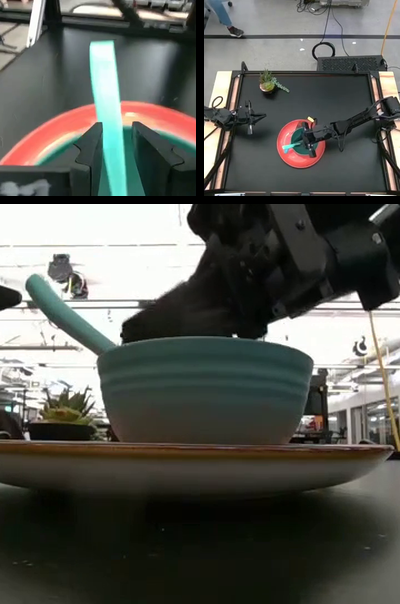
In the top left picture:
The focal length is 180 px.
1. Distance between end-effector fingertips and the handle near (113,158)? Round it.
It measures 2 centimetres.
